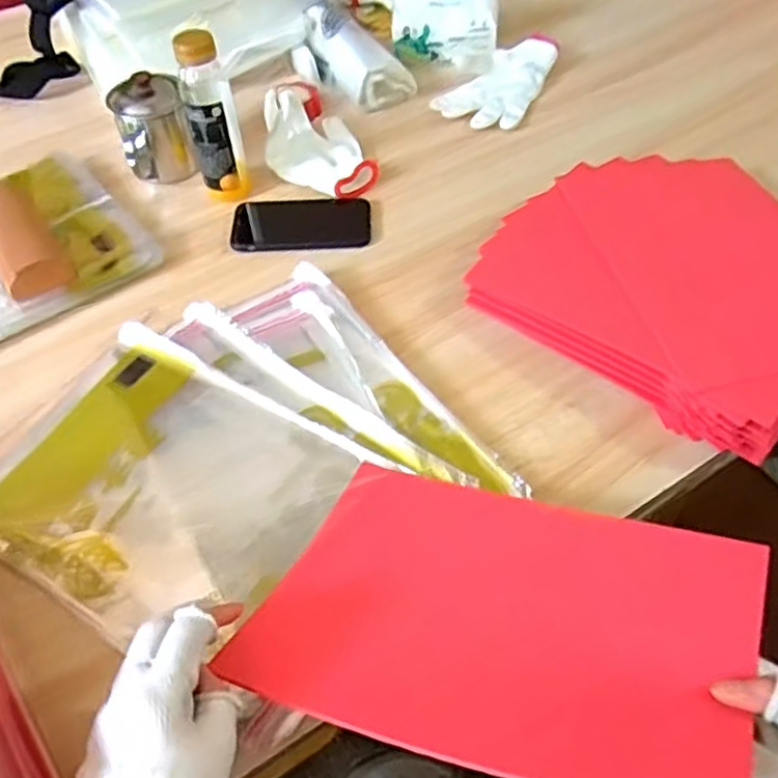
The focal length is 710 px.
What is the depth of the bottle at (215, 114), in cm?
75.0
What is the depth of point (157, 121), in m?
0.774
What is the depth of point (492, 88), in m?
0.914
